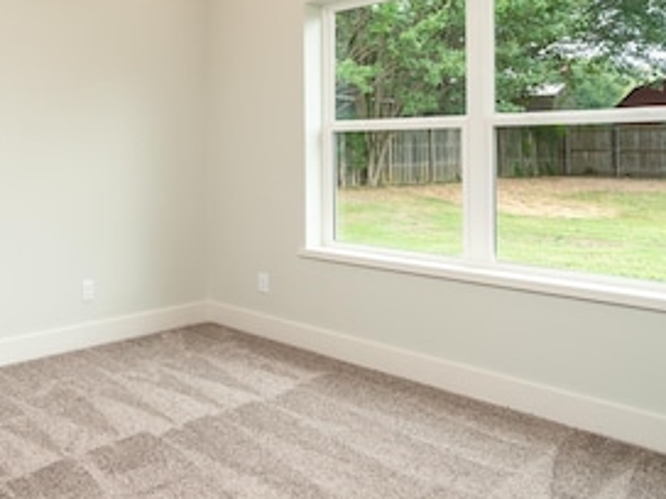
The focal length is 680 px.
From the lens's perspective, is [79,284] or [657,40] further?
[79,284]

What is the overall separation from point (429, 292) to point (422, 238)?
0.33 metres

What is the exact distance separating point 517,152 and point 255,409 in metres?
1.76

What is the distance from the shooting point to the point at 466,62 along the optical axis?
362cm

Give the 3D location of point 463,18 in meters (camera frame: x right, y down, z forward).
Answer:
(0.65, -1.20, 3.60)

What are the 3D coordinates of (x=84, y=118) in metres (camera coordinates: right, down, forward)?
(-1.49, -0.78, 3.84)

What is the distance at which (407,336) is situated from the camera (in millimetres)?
3824

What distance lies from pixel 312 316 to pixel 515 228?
1.27 m

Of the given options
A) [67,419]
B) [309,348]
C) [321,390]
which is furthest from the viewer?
[309,348]

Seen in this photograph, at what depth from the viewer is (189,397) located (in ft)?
10.9

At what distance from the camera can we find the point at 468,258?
3.72m

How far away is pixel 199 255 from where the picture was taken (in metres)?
4.66

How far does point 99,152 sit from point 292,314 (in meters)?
1.55

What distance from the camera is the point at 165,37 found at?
167 inches

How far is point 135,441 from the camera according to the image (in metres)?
2.82

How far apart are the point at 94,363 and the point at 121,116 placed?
1.50m

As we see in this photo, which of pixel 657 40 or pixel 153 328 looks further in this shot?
pixel 153 328

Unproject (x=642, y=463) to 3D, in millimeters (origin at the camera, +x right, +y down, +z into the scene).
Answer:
(1102, 769, 3021)

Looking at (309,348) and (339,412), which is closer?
(339,412)

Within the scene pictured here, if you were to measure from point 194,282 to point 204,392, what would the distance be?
4.48 ft

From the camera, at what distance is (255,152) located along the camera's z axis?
4356 mm

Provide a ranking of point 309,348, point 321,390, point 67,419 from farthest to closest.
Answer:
point 309,348, point 321,390, point 67,419

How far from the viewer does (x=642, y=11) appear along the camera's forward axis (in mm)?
3140
